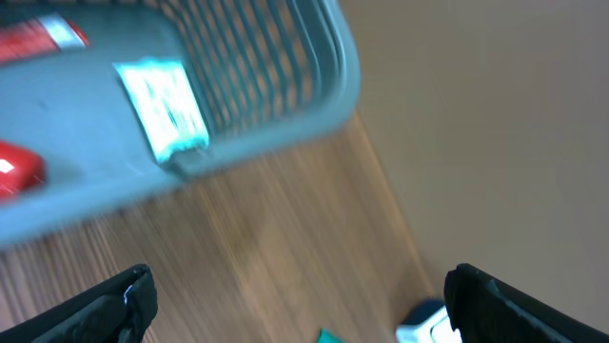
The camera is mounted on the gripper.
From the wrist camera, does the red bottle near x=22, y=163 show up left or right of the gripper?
left
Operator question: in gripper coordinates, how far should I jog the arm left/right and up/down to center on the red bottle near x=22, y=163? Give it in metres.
0.259 left, 0.044 down
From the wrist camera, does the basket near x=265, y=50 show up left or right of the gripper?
left
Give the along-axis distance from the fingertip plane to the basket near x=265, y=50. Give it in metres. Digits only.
0.257
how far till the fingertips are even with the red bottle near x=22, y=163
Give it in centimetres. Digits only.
18.4
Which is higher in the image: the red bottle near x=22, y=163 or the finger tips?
the red bottle near x=22, y=163
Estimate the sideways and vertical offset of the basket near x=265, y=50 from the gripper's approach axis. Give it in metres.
0.040 left, 0.046 up
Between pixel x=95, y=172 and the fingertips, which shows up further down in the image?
the fingertips
